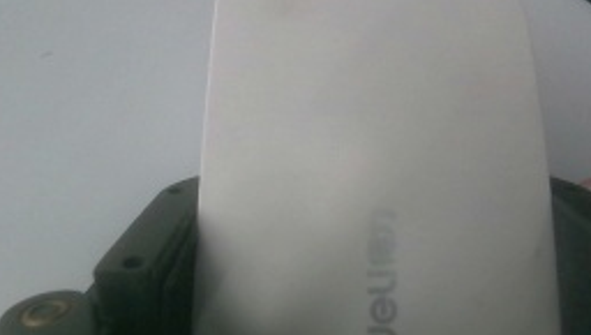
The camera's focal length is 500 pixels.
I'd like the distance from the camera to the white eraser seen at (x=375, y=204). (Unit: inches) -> 3.2
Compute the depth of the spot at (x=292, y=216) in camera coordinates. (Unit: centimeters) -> 8.1
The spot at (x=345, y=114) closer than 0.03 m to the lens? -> No.
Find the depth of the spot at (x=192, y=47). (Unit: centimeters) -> 12.3
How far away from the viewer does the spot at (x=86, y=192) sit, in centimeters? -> 11.8
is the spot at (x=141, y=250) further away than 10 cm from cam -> No.
